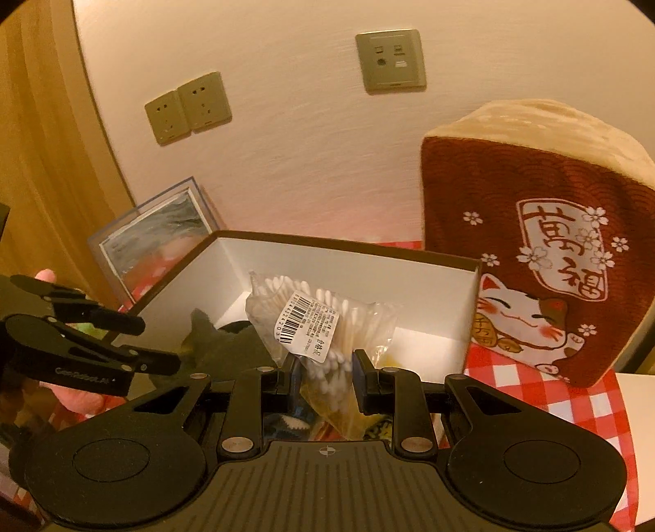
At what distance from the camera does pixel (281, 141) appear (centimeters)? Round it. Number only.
44
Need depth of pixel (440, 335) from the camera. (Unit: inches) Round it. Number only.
13
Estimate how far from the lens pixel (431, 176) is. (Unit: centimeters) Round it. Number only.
24
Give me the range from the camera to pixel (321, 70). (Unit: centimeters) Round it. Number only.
36
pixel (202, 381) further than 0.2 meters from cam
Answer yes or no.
no
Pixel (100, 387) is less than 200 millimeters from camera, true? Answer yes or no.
yes
